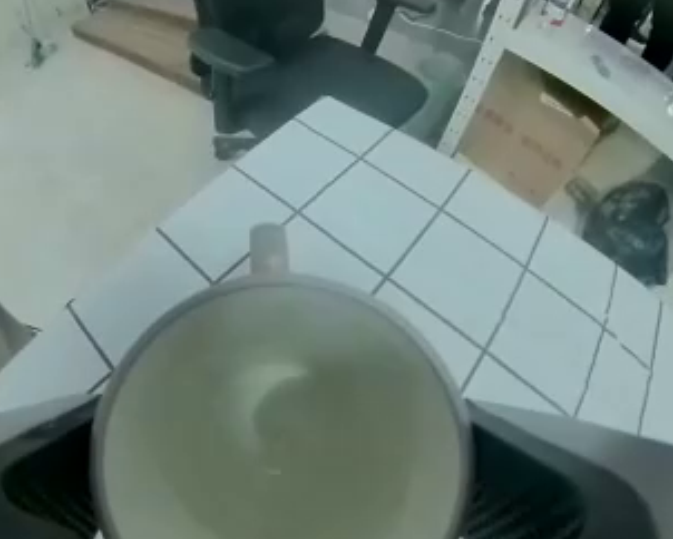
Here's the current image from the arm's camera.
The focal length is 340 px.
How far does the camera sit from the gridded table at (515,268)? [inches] 8.6 inches.
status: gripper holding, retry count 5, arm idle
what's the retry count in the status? 5 retries
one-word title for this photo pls Workspace
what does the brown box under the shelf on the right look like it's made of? It looks like cardboard.
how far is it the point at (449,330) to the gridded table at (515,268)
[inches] 2.8 inches.
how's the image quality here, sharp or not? It's a bit soft and hazy, with a washed-out look.
